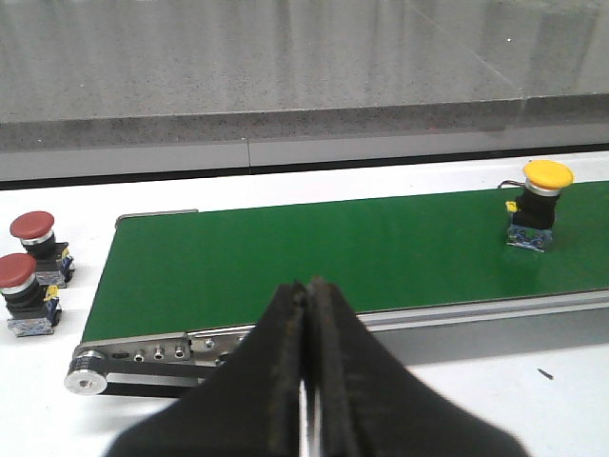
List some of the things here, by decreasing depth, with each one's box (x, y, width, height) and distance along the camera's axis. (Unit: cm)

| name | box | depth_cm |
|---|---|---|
| yellow-capped black motor | [506, 160, 68, 91] | 40.5 |
| green rectangular board | [82, 182, 527, 160] | 39.5 |

